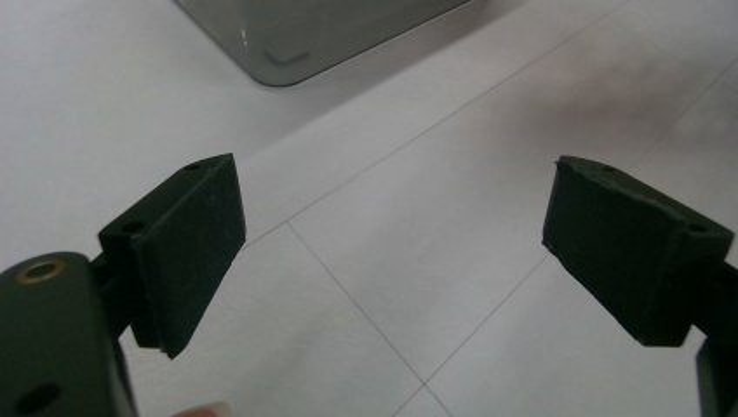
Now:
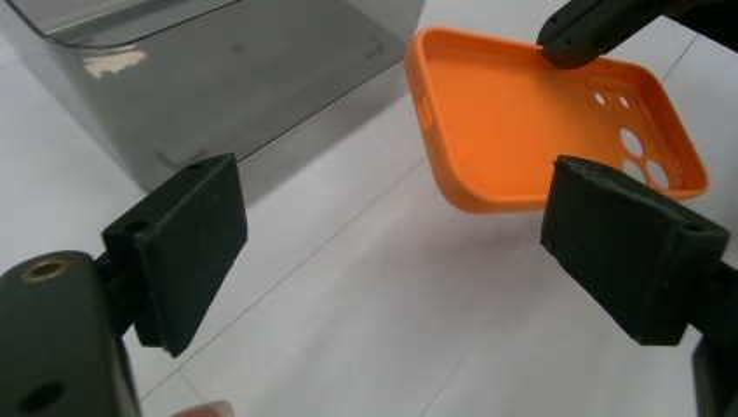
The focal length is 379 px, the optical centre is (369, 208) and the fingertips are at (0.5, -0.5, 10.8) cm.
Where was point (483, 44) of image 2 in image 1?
out of view
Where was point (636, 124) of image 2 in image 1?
out of view
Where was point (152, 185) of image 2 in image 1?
[263, 77]
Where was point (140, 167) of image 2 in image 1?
[250, 64]
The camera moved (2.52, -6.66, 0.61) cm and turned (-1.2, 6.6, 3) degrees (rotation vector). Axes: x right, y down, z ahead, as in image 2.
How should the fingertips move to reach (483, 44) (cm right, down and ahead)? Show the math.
In image 1: out of view, so can't triangulate
Depth ≈ 15.7 cm
Right of the camera = (x - centre x) * depth / focal length = (483 - 369) * 15.7 / 379 = 4.7 cm
Down from the camera = (y - centre y) * depth / focal length = (44 - 208) * 15.7 / 379 = -6.8 cm
From the fingertips = (right, down, depth) - fingertips = (4.7, -6.8, 15.7) - (0.5, -0.5, 10.8) = (4.2, -6.3, 4.9) cm
If I closed now, would that point be between the fingertips? no
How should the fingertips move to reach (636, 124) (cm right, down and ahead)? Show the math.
In image 1: out of view, so can't triangulate
Depth ≈ 19.4 cm
Right of the camera ≈ 13.8 cm
Down from the camera ≈ -4.4 cm
From the fingertips = (right, down, depth) - fingertips = (13.8, -4.4, 19.4) - (0.5, -0.5, 10.8) = (13.3, -3.9, 8.6) cm
If I closed now, would that point be between the fingertips? no
